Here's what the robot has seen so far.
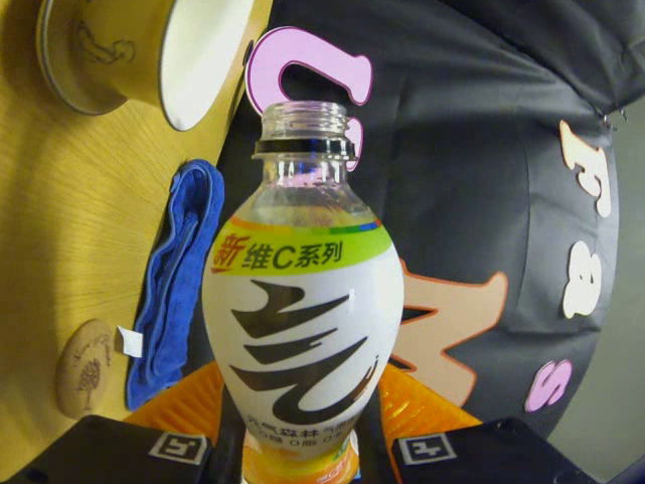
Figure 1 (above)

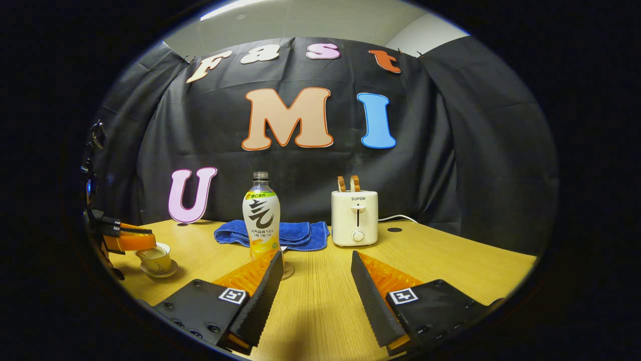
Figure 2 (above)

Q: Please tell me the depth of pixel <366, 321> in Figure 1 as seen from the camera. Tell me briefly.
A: Around 76 millimeters.
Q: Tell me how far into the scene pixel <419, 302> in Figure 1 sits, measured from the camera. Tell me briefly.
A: About 569 millimeters.
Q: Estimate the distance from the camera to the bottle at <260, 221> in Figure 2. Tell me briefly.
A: 218 millimeters, roughly.
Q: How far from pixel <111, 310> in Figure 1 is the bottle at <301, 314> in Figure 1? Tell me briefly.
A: Looks like 230 millimeters.
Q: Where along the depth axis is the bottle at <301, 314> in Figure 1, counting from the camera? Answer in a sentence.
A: The bottle at <301, 314> in Figure 1 sits about 71 millimeters away.
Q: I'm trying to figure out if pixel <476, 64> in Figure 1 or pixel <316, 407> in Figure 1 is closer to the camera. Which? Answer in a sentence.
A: Pixel <316, 407> in Figure 1 is closest.
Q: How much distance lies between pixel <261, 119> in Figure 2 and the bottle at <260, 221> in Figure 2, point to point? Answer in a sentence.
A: They're about 526 millimeters apart.
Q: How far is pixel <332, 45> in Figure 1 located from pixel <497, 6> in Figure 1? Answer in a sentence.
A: The distance is about 592 millimeters.
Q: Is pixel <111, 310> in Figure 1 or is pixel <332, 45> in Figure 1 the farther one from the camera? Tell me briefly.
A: Pixel <332, 45> in Figure 1.
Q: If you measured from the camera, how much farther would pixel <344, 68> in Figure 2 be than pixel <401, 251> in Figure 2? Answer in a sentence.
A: Depth difference is 260 millimeters.
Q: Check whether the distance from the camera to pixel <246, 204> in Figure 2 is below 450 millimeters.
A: Yes.
